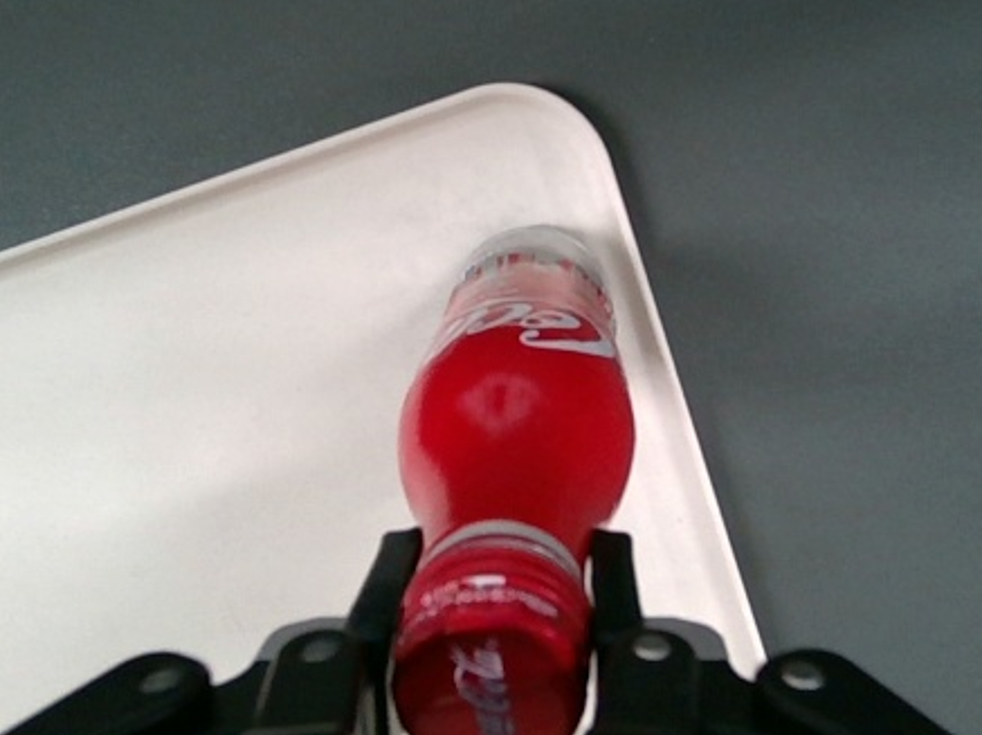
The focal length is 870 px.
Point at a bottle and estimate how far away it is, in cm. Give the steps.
Location: (513, 419)
Edge pixels: (408, 502), (617, 506)
Size in pixels = sqrt((617 - 408)**2 + (506 - 502)**2) = 209 px
True size ~ 4.0 cm
Depth = focal length * true size / size in pixels = 870 * 4.0 / 209 = 16.7 cm
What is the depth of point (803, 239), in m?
0.278
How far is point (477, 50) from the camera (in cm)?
27.0
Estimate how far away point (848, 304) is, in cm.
28.2
